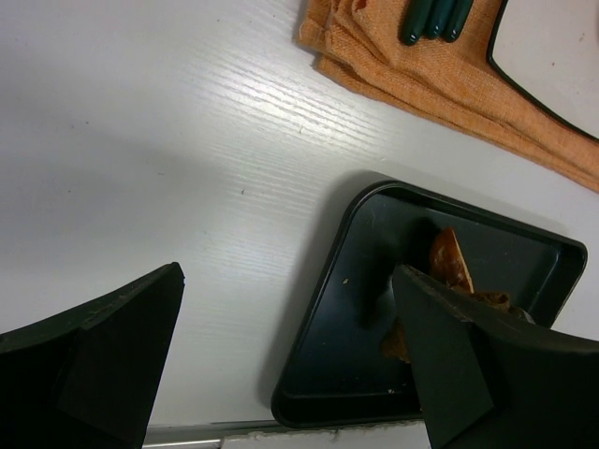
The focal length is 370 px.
Query: Please compare the spot at pixel column 314, row 143 and the spot at pixel column 55, row 60 and say which is nearer to the camera. Return JSON.
Result: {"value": "spot at pixel column 55, row 60"}
Query: Along the camera's viewing axis, how much farther is the spot at pixel column 398, row 381 than the spot at pixel column 215, row 15? In inches, please. Return JSON.
Result: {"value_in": 7.7}
Query: Roughly how far is the spot at pixel column 215, row 15 from the spot at pixel column 280, row 253 in the actual scene? In inches, please. Return JSON.
Result: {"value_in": 6.5}
Query: Is the spot at pixel column 257, row 412 or the spot at pixel column 280, row 253 the nearer one? Return JSON.
Result: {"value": "spot at pixel column 280, row 253"}
